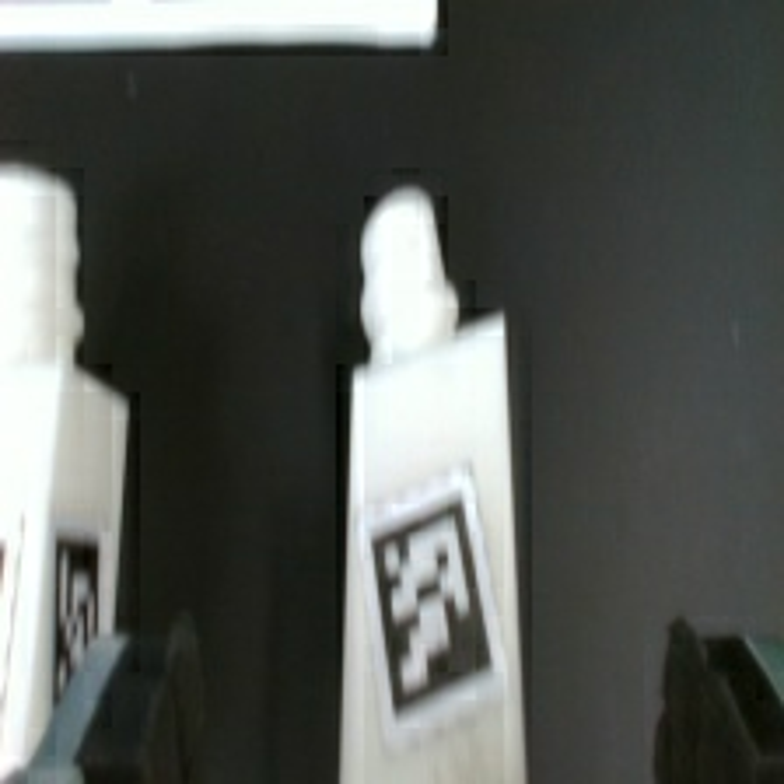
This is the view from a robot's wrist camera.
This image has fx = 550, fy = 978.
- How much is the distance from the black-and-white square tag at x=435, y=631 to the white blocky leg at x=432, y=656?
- around 0.1 inches
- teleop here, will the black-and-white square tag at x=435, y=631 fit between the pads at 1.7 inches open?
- yes
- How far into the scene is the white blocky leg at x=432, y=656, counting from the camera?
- around 4.2 inches
